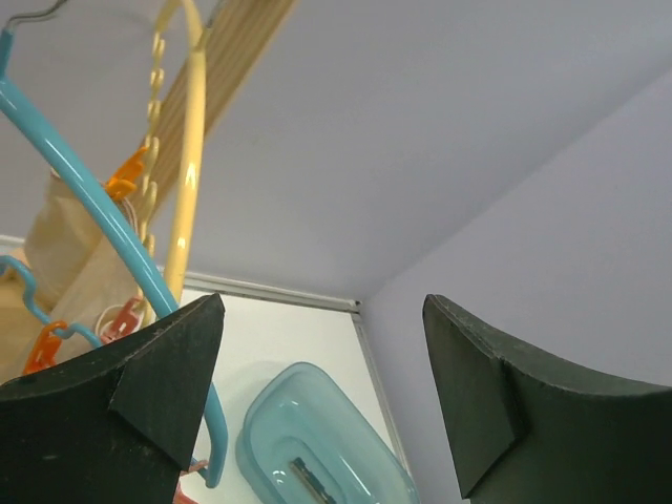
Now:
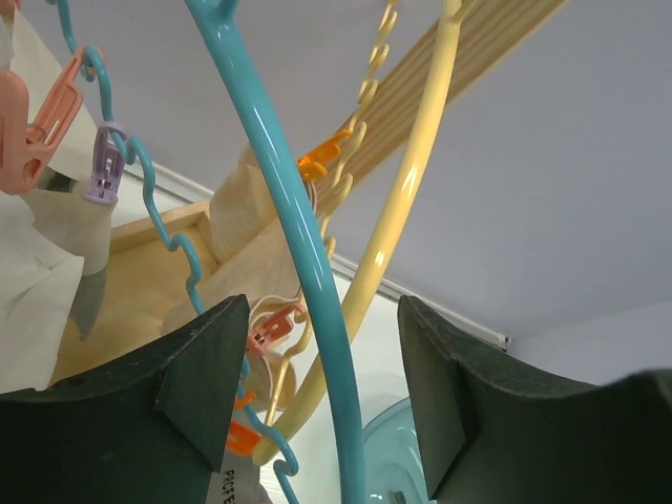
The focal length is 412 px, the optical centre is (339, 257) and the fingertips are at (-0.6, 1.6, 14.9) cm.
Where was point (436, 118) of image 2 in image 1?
[201, 125]
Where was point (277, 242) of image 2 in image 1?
[109, 261]
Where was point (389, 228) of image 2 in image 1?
[182, 215]
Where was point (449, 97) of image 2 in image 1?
[218, 107]
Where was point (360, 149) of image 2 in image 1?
[161, 162]
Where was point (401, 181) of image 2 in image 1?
[184, 176]
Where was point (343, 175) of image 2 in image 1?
[149, 184]
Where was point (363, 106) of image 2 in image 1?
[154, 124]
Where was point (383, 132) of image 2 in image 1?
[177, 145]
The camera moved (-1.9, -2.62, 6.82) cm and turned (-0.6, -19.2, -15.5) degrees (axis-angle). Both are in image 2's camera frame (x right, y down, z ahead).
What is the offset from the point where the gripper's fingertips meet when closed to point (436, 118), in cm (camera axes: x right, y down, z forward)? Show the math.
Same point in image 1: (201, 125)
Lens distortion: small
Without the rotation = (201, 125) rotated by (0.6, 19.2, 15.5) degrees = (381, 113)
Disparity in x = 381 - 436 = -55 px
Pixels from centre = 381 - 339 = 42 px
Depth = (focal length * move right - pixels from centre * move ahead) / disparity = (412 * (-1.9) - 42 * 6.82) / (-55) = (-782.8 - 286.44) / (-55) = -1069.24 / (-55) = 19.4 cm
Right of the camera = (x - centre x) * depth / focal length = (436 - 339) * 19.4 / 412 = 4.6 cm
Down from the camera = (y - centre y) * depth / focal length = (118 - 257) * 19.4 / 412 = -6.5 cm
From the fingertips = (right, down, depth) - fingertips = (4.6, -6.5, 19.4) - (-0.6, 1.6, 14.9) = (5.2, -8.1, 4.5) cm
Would closing now pinch that exact spot? no
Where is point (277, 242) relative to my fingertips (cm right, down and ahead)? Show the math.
Same point in image 1: (109, 261)
Lens distortion: small
Without the rotation = (109, 261) rotated by (0.6, 19.2, 15.5) degrees = (272, 219)
Disparity in y = 219 - 242 = -23 px
Pixels from centre = 219 - 257 = -38 px
Depth = (focal length * move down - pixels from centre * move ahead) / disparity = (412 * (-2.62) - (-38) * 6.82) / (-23) = (-1079.44 - (-259.16)) / (-23) = -820.28 / (-23) = 35.7 cm
Right of the camera = (x - centre x) * depth / focal length = (277 - 339) * 35.7 / 412 = -5.4 cm
Down from the camera = (y - centre y) * depth / focal length = (242 - 257) * 35.7 / 412 = -1.3 cm
From the fingertips = (right, down, depth) - fingertips = (-5.4, -1.3, 35.7) - (-0.6, 1.6, 14.9) = (-4.8, -2.9, 20.8) cm
Would closing now pinch that exact spot? no
